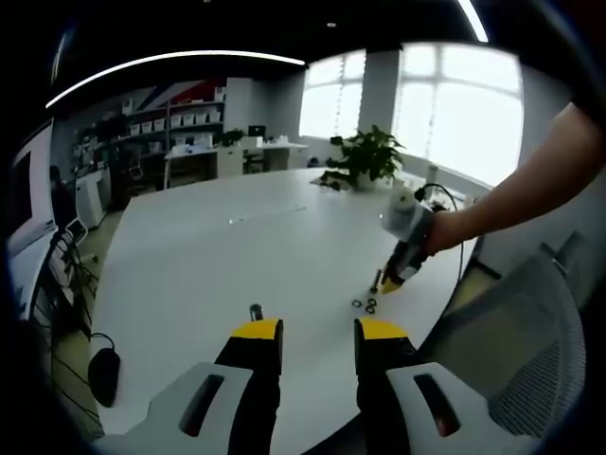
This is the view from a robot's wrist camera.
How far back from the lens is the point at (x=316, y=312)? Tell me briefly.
34.3cm, roughly.
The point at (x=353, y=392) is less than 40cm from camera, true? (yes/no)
Yes.
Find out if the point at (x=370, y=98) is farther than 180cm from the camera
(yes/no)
Yes.
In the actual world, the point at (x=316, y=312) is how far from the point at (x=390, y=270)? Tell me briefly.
The distance is about 16.0cm.
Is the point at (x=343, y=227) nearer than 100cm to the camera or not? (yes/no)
Yes.
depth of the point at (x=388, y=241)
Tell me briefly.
The camera is 60.1cm from the point at (x=388, y=241).
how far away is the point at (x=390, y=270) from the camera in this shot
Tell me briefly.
Roughly 36.4cm.
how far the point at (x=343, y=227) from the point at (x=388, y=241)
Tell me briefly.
15.3cm or so.
